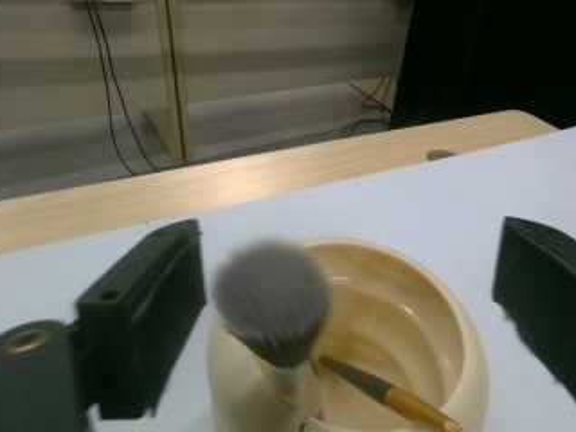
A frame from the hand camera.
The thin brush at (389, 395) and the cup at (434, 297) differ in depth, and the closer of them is the thin brush.
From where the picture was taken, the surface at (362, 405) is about 20.1 cm away.
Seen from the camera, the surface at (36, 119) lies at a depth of 120.2 cm.
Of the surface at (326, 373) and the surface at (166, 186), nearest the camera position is the surface at (326, 373).
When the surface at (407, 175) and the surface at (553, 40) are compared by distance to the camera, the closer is the surface at (407, 175).
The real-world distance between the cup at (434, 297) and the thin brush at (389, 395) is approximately 4.8 cm.
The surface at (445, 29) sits 124.6 cm from the camera.
